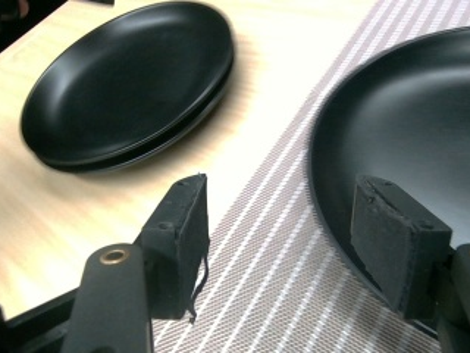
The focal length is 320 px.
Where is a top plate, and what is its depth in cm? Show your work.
Pixel: (134, 78)
Edges: (23, 121), (232, 44)
Size in the image = √((232 − 23)² + (121 − 44)²) = 223 px
Real size ≈ 20.8 cm
Distance from the camera = focal length × real size ÷ size in the image = 320 × 20.8 ÷ 223 = 29.8 cm
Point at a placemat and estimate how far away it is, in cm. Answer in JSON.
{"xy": [285, 302], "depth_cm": 18.1}
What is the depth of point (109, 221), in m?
0.249
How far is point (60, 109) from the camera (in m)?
0.316
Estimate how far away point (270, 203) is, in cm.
21.8
